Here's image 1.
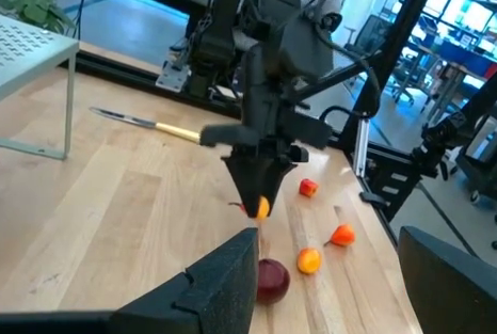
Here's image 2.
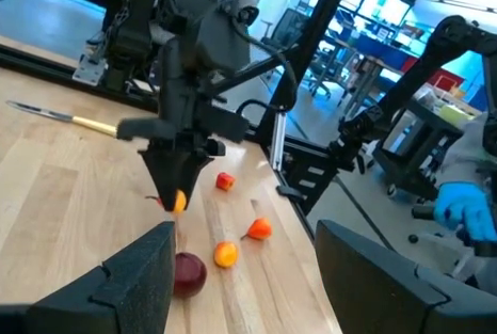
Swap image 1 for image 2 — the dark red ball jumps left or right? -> left
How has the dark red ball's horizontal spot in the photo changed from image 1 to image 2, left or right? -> left
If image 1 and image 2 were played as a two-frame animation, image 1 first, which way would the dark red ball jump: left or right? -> left
